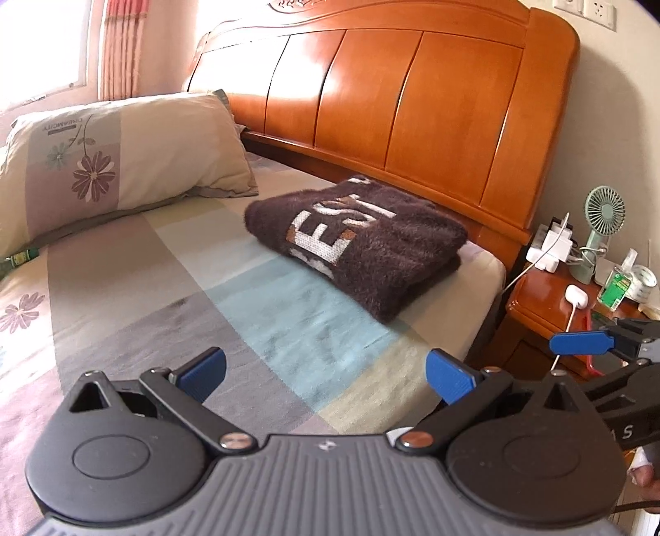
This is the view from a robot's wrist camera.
Depth check: is the surface at [99, 345] in front of the surface at [146, 203] from the camera's point of view?
A. No
B. Yes
-> B
Depth check: is the surface at [78, 211] in front of the surface at [259, 305] from the camera's point of view?
A. No
B. Yes
-> A
Depth check: is the surface at [135, 351] in front of the surface at [248, 138] from the camera's point of view?
A. Yes
B. No
-> A
Estimate the distance between the camera and the surface at [473, 299].
A. 77.9cm
B. 233.9cm
C. 135.0cm
D. 44.9cm
-> D
The surface at [99, 345] to the surface at [146, 203], how far?
A. 37.4cm
B. 63.5cm
C. 22.0cm
D. 13.0cm
-> A
